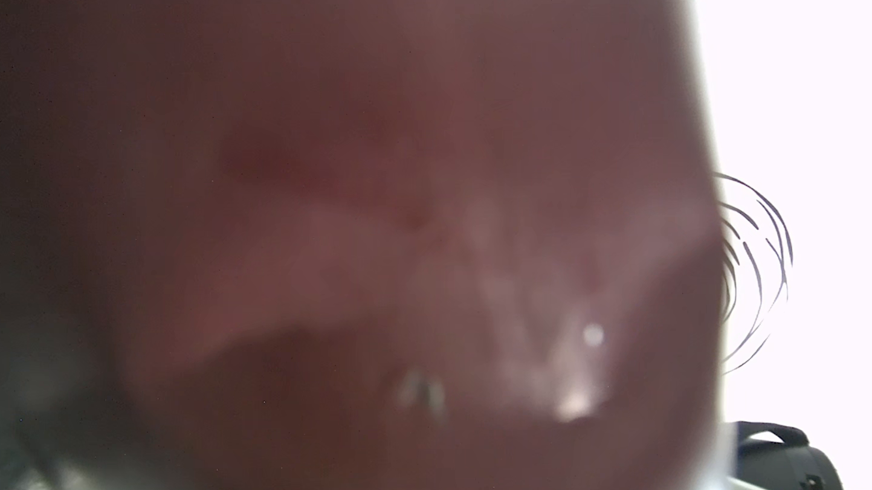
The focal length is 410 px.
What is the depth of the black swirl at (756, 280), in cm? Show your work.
True size ~ 22.5 cm
Edges: (753, 188), (759, 349)
Apparent size = sqrt((759 - 753)**2 + (349 - 188)**2) = 161 px
Distance = focal length * true size / apparent size = 410 * 22.5 / 161 = 57.3 cm
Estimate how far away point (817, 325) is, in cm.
57.4
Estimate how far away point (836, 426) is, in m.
0.626
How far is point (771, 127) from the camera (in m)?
0.502
